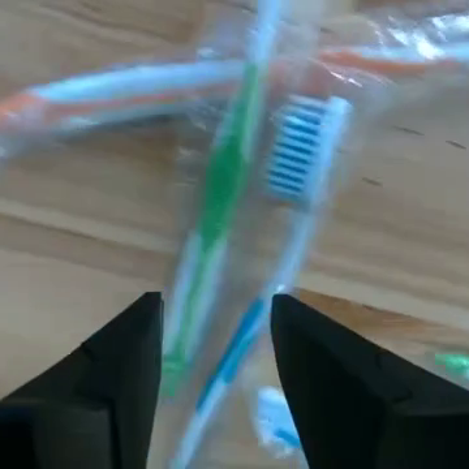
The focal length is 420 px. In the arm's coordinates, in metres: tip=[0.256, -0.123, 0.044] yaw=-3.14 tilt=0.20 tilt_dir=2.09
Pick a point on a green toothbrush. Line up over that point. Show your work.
Green toothbrush: pixel (190, 300)
Spot straight below the gripper: (196, 238)
Error right in the picture: about -0.002 m
Error up in the picture: about -0.025 m
Picture right, in the arm's axes = (cos(yaw), sin(yaw)) = (cos(-3.14), sin(-3.14)) = (-1.000, -0.002)
Picture up, in the arm's axes = (-sin(yaw), cos(yaw)) = (0.002, -1.000)
Move = error right * picture right + error up * picture up = -0.002 * (-1.000, -0.002) + (-0.025) * (0.002, -1.000) = (0.002, 0.025) m
New position = tip + move = (0.256, -0.123) + (0.002, 0.025) = (0.258, -0.098) m
Length of the move = sqrt(0.002^2 + 0.025^2) = 0.025 m
Lined up to begin with (within 0.02 m)? 0.025 >= 0.02, so no
